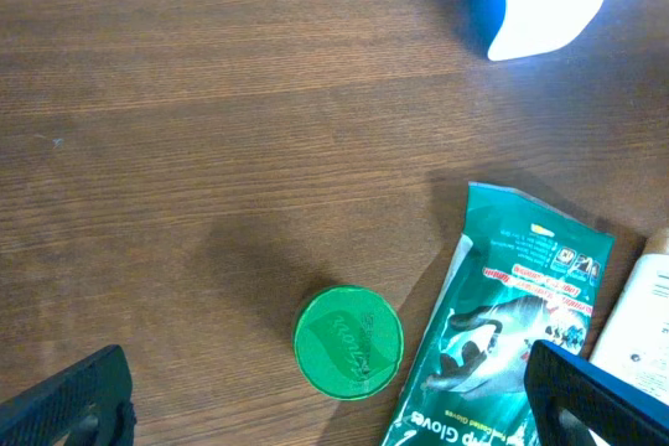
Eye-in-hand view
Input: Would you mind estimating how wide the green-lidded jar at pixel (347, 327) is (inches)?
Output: 2.6
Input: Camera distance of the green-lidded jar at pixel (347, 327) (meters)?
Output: 0.243
